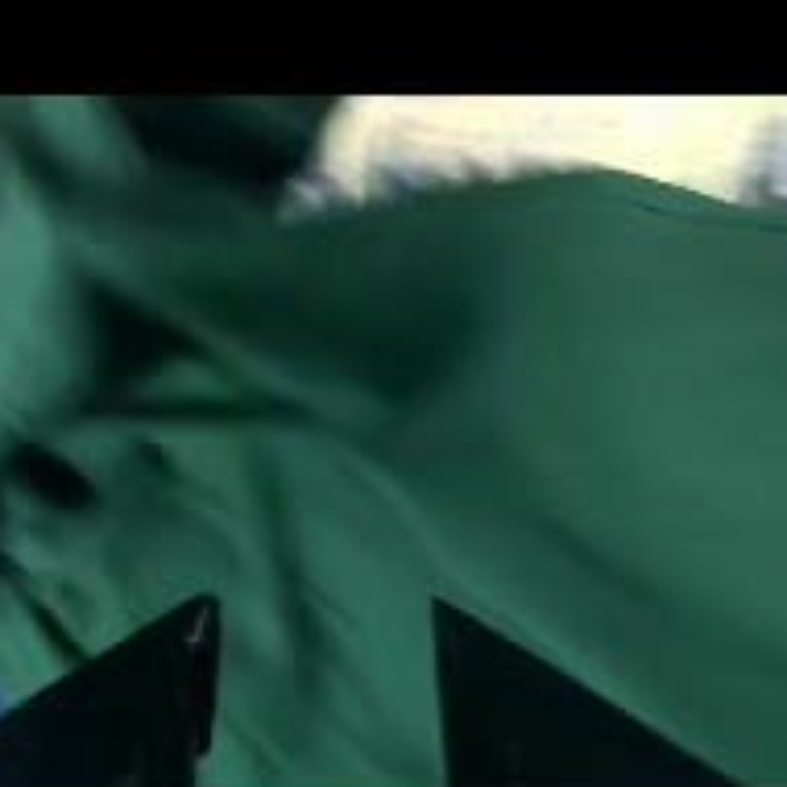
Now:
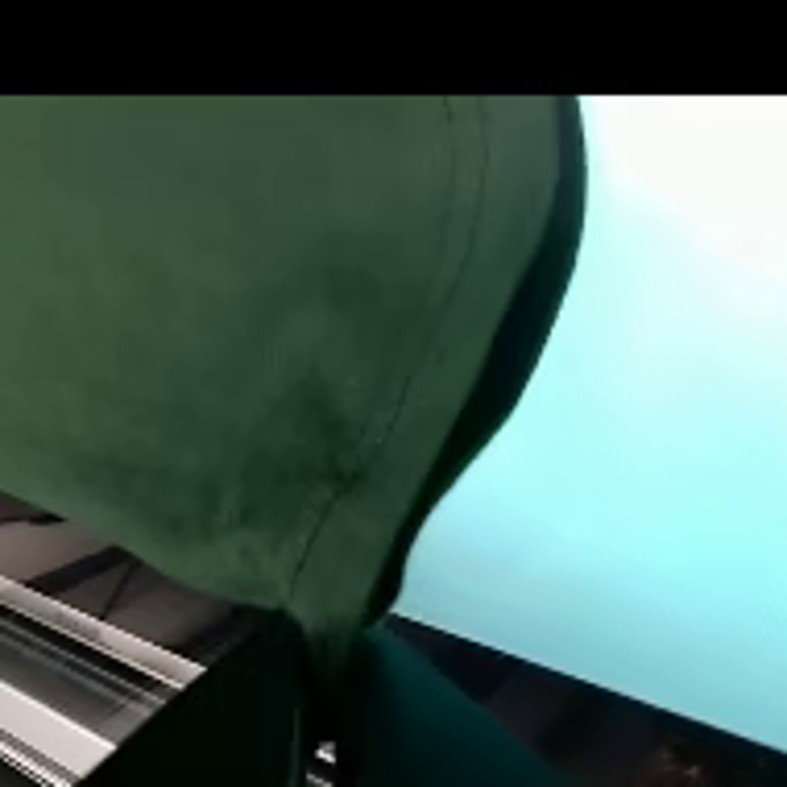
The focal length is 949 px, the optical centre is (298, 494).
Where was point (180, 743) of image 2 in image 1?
on the gripper
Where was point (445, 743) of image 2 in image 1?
on the gripper
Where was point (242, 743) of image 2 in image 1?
on the gripper
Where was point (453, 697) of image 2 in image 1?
on the gripper
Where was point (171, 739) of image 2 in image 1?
on the gripper
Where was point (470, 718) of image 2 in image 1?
on the gripper
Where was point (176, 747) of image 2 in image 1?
on the gripper
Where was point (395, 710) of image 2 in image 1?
on the gripper
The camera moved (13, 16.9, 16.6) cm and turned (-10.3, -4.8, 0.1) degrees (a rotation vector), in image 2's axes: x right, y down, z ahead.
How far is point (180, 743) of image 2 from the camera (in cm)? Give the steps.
In image 1: it moves with the camera, so can't triangulate
Depth by eye ≈ 12.9 cm
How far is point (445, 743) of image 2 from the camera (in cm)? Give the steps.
In image 1: it moves with the camera, so can't triangulate
Depth by eye ≈ 13.5 cm
